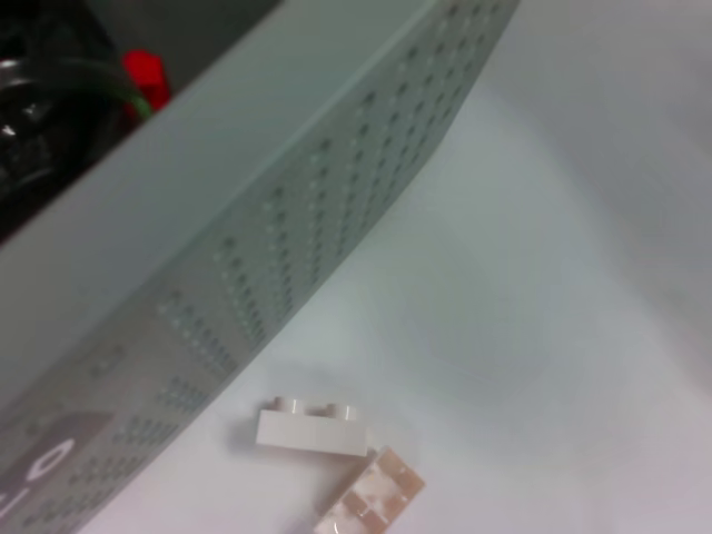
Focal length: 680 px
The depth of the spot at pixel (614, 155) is two hundred thirty-seven millimetres.
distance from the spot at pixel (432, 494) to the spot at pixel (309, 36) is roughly one hundred sixty-nine millimetres
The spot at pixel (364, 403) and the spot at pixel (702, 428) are one hundred seven millimetres apart.
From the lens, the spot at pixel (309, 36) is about sixty-three millimetres away.
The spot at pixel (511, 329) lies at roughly two hundred eighteen millimetres from the camera.
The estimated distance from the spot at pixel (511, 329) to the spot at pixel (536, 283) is eighteen millimetres.
